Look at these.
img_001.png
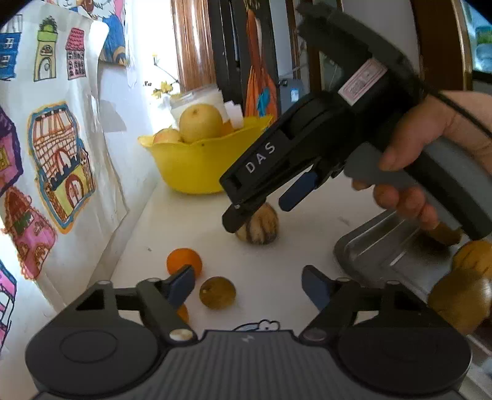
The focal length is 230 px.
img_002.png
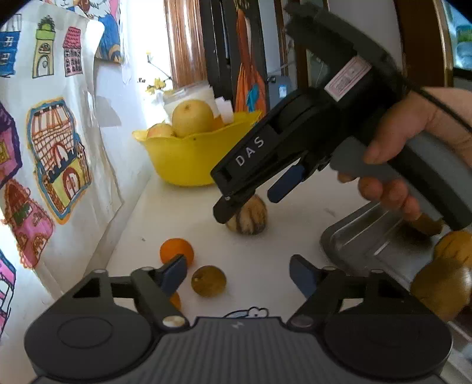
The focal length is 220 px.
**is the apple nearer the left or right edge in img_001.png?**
Left

